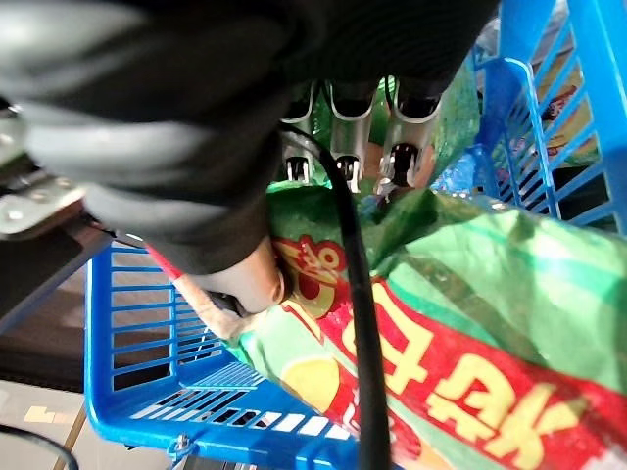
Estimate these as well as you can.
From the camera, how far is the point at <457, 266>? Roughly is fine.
0.09 m from the camera.
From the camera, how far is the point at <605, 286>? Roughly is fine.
0.07 m from the camera.
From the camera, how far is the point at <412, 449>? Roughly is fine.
0.10 m from the camera.
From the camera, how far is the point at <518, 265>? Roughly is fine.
0.08 m from the camera.
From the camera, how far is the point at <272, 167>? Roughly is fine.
0.07 m from the camera.
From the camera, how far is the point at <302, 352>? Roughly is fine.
0.12 m from the camera.
